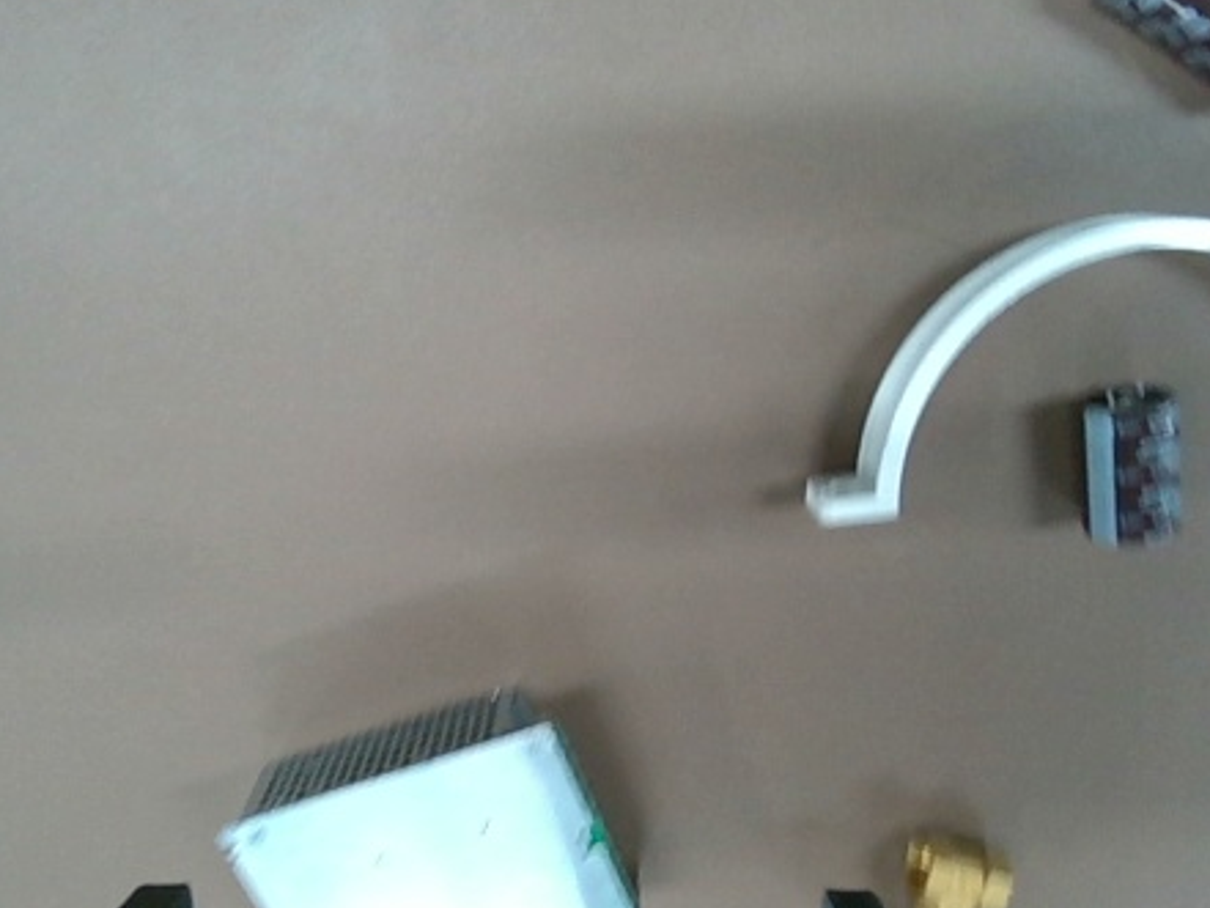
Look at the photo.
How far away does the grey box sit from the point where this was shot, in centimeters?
~39.1 centimeters
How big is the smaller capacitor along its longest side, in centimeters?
~5.3 centimeters
